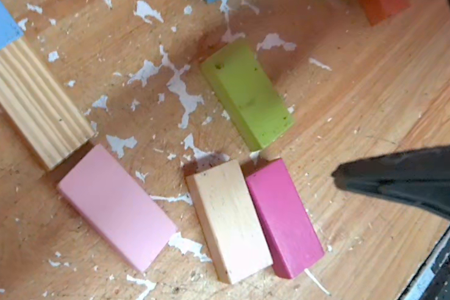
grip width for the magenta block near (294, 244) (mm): 28
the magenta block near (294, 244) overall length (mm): 59
